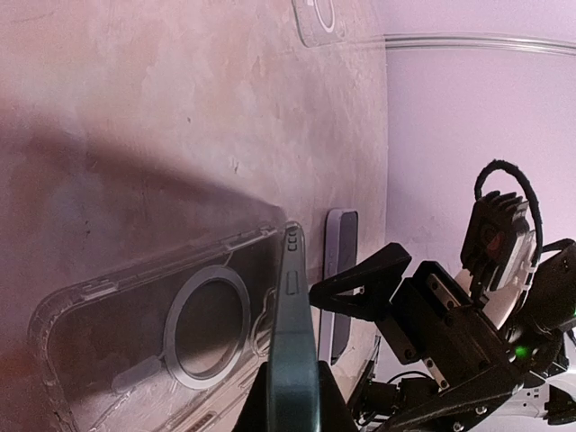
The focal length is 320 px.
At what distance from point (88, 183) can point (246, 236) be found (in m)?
0.089

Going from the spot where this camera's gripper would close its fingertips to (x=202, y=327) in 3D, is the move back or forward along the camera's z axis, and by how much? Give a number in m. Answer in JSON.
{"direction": "forward", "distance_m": 0.032}

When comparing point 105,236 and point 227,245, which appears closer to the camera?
point 105,236

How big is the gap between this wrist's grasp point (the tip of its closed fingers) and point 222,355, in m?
0.058

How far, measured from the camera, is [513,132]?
23.22 inches

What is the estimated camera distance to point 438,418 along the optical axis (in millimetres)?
149

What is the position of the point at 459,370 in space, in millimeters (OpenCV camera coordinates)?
(110, 100, 169)

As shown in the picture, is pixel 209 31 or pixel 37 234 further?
pixel 209 31

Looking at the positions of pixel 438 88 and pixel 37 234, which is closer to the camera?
pixel 37 234

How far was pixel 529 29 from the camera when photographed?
0.503 metres

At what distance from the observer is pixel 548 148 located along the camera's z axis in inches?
21.72

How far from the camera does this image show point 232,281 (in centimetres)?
14.6

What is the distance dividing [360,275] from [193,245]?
125 mm

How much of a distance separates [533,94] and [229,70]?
0.782 metres

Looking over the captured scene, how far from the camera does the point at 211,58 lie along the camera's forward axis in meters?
0.121

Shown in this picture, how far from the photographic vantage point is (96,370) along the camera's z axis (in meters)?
0.077

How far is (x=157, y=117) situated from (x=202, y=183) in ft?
0.111

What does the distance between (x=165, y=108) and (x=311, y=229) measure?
157mm

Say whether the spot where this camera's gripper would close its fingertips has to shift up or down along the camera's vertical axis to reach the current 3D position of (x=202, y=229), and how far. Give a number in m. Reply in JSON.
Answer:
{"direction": "up", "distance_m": 0.046}

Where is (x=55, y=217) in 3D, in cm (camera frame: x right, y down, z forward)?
(-6.1, 0.0, 6.8)

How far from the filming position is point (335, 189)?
0.291 metres

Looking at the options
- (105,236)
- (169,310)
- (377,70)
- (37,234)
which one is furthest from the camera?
(377,70)

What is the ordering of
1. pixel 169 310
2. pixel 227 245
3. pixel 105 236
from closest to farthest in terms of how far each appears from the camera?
pixel 105 236 → pixel 169 310 → pixel 227 245

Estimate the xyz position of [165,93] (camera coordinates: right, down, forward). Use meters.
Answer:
(-0.044, -0.043, 0.101)

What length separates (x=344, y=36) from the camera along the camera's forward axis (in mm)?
311

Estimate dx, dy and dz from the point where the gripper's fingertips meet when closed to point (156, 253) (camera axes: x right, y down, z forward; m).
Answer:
(-0.047, -0.038, 0.008)

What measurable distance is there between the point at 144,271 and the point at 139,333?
22 mm
